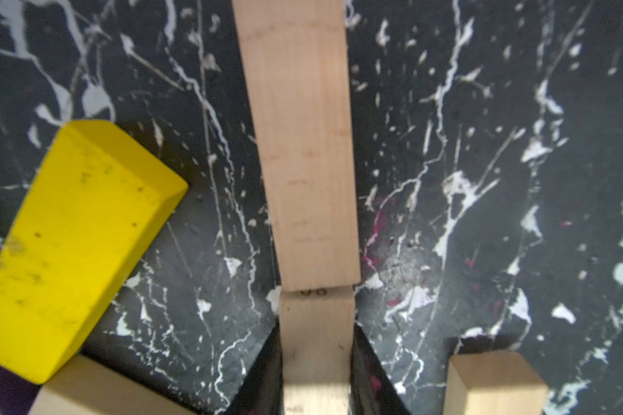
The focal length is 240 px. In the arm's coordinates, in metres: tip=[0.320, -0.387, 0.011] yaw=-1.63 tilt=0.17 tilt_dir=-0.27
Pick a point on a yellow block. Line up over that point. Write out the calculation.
Yellow block: pixel (73, 247)
Spot straight below the gripper: (320, 339)
Offset right in the picture ≈ -0.072 m
Offset up in the picture ≈ 0.046 m
Picture right, in the arm's axes = (cos(yaw), sin(yaw)) = (cos(-1.63), sin(-1.63)) = (-0.059, -0.998)
Picture up, in the arm's axes = (-sin(yaw), cos(yaw)) = (0.998, -0.059)
Move = offset right × picture right + offset up × picture up = -0.072 × (-0.059, -0.998) + 0.046 × (0.998, -0.059) = (0.050, 0.069) m
New position = tip + move = (0.320, -0.387) + (0.050, 0.069) = (0.370, -0.318) m
Length of the move = √(0.050² + 0.069²) = 0.085 m
Lined up already (within 0.02 m)? 0.085 ≥ 0.02, so no
